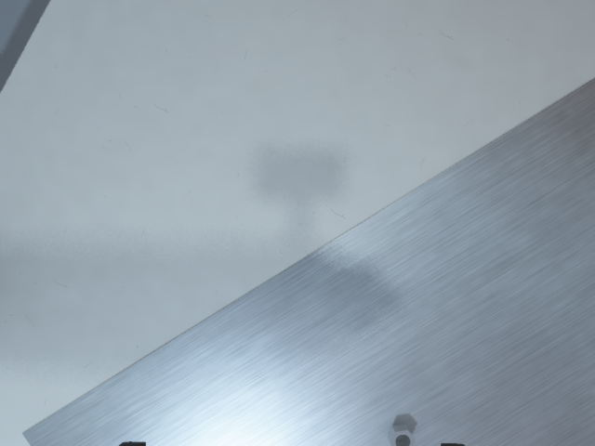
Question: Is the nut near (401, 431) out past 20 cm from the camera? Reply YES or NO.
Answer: YES

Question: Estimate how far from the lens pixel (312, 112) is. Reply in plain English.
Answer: Depth: 36.5 cm.

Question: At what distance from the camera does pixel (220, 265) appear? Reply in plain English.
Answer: The depth is 37.3 cm.

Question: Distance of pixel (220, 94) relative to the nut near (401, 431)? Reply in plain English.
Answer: Somewhere around 32.1 cm.

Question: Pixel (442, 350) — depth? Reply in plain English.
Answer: I'd estimate 38.1 cm.

